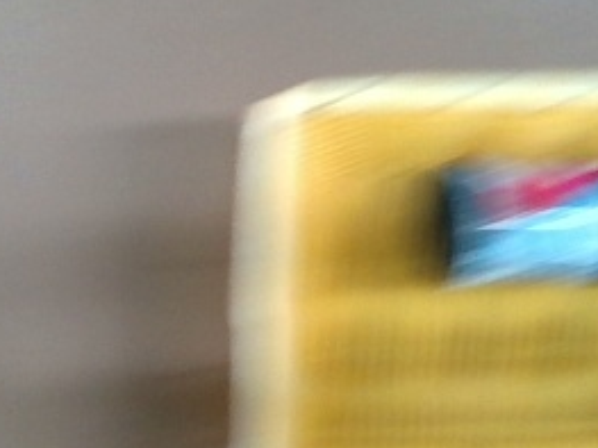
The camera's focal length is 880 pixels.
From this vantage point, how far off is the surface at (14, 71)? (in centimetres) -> 33.5 centimetres
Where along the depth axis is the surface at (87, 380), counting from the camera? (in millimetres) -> 353 millimetres
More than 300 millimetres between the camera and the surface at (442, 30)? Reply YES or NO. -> YES
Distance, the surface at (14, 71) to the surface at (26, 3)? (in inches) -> 1.1 inches
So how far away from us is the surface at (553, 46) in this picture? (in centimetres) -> 38.8 centimetres
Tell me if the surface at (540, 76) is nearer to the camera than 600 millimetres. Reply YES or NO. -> YES
